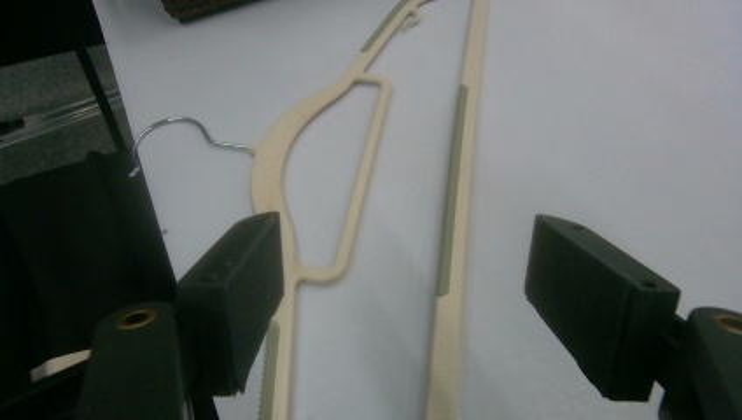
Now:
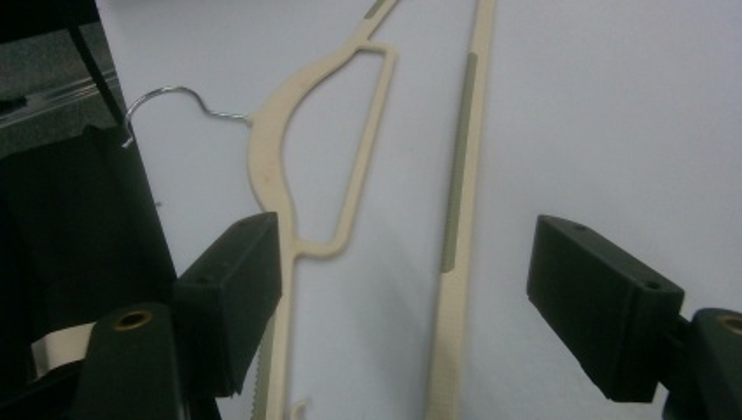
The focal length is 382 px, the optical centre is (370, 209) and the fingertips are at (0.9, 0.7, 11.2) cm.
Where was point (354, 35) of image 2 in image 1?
[351, 68]
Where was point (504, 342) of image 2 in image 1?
[498, 363]
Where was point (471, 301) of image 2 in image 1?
[466, 324]
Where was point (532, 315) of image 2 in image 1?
[525, 335]
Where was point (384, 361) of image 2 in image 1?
[383, 385]
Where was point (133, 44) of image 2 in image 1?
[139, 75]
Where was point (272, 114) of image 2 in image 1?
[273, 144]
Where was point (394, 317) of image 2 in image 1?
[393, 341]
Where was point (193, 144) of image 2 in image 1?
[198, 173]
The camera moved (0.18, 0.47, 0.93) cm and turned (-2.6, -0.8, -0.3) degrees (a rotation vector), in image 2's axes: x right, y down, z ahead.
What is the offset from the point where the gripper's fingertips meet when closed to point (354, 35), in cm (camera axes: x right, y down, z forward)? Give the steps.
Same point in image 1: (351, 68)
Lens distortion: small
With the camera's turn undone = (351, 68) rotated by (2.6, 0.8, 0.3) degrees = (357, 48)
Parallax in y = 48 - 35 = 13 px
Pixels from centre = 48 - 209 = -161 px
Depth = (focal length · move down - pixels from centre · move ahead) / parallax = (382 · 0.47 - (-161) · 0.93) / 13 = (179.54 - (-149.73)) / 13 = 329.27 / 13 = 25.3 cm
Right of the camera = (x - centre x) · depth / focal length = (354 - 370) · 25.3 / 382 = -1.1 cm
Down from the camera = (y - centre y) · depth / focal length = (35 - 209) · 25.3 / 382 = -11.5 cm
Offset = (right, down, depth) - fingertips = (-1.1, -11.5, 25.3) - (0.9, 0.7, 11.2) = (-2.0, -12.2, 14.1) cm
Between the fingers? no
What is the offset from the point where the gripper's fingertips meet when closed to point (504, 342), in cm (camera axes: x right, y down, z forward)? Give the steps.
Same point in image 1: (498, 363)
Lens distortion: small
With the camera's turn undone = (498, 363) rotated by (2.6, 0.8, 0.3) degrees = (501, 345)
Parallax in x = 501 - 504 = -3 px, too small to triangulate
Depth by eye ≈ 16.1 cm
Right of the camera = (x - centre x) · depth / focal length = (504 - 370) · 16.1 / 382 = 5.6 cm
Down from the camera = (y - centre y) · depth / focal length = (342 - 209) · 16.1 / 382 = 5.6 cm
Offset = (right, down, depth) - fingertips = (5.6, 5.6, 16.1) - (0.9, 0.7, 11.2) = (4.7, 4.9, 4.9) cm
Between the fingers? no
